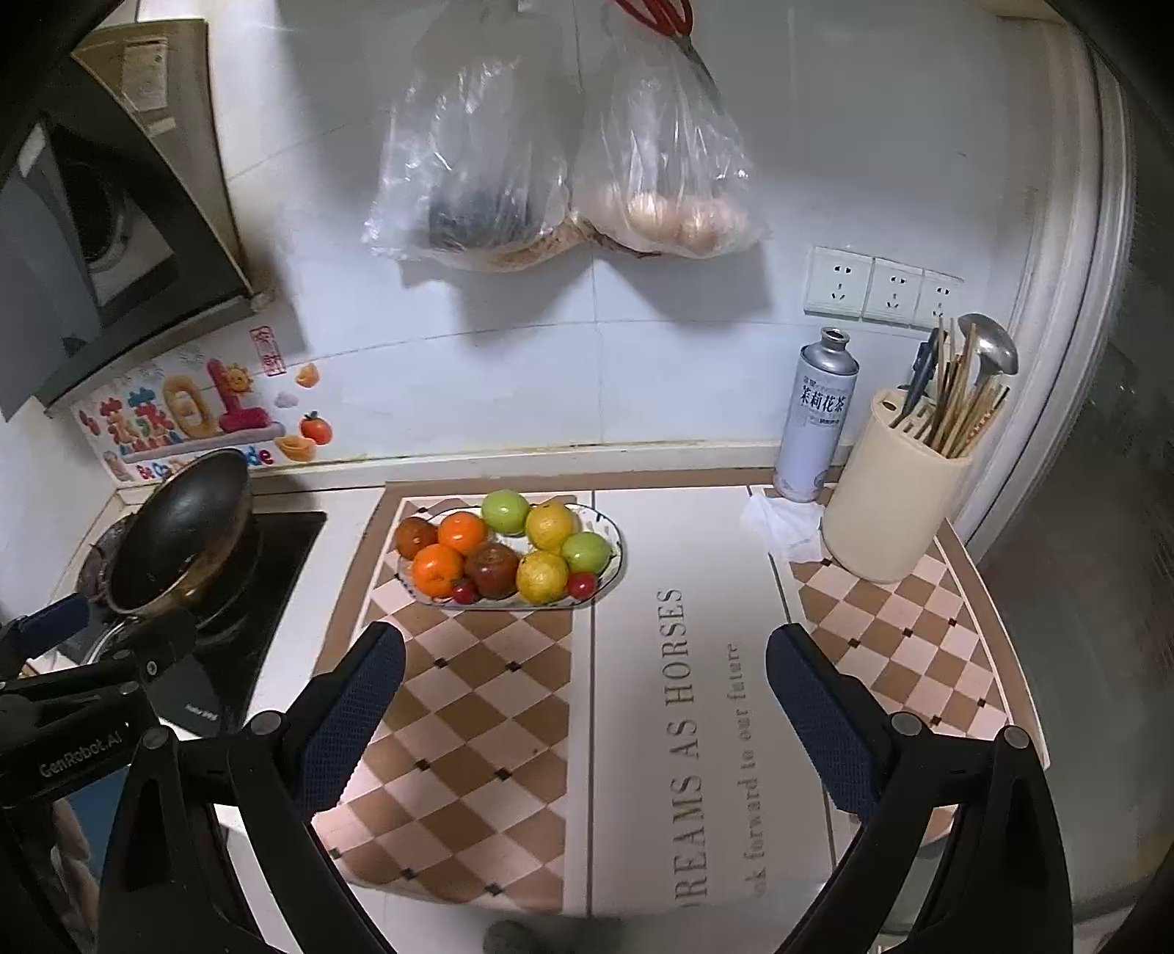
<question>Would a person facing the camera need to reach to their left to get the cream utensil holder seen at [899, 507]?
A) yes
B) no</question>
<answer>A</answer>
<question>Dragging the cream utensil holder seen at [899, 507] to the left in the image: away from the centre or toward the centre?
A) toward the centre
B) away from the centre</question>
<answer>A</answer>
